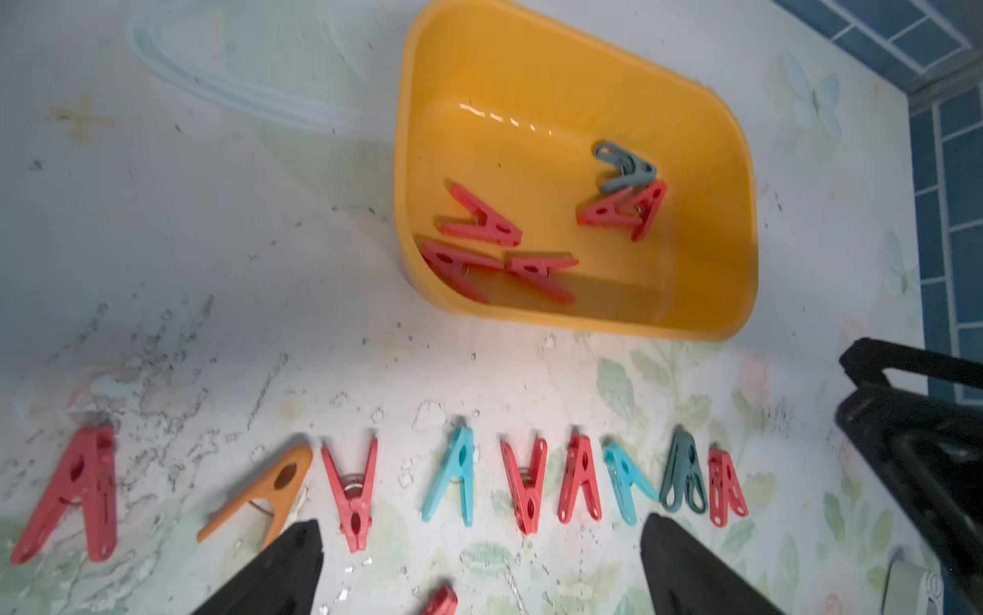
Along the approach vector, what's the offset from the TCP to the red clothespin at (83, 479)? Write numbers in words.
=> five centimetres
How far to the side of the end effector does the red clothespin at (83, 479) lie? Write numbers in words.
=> eighteen centimetres left
